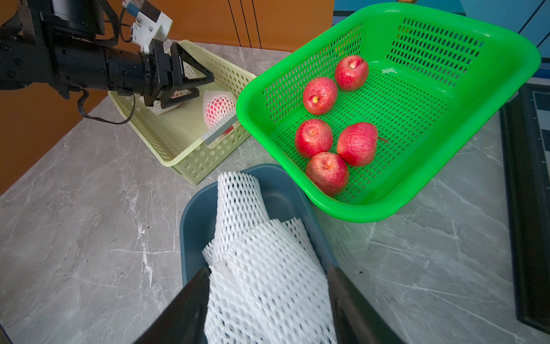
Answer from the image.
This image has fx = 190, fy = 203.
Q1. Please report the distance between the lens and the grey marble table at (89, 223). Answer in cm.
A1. 35.9

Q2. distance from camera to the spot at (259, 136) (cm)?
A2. 25.9

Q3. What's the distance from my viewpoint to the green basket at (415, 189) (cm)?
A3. 19.0

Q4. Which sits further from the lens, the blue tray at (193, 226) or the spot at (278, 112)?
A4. spot at (278, 112)

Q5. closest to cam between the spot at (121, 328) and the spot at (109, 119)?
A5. spot at (121, 328)

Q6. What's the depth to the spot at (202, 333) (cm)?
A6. 8.4

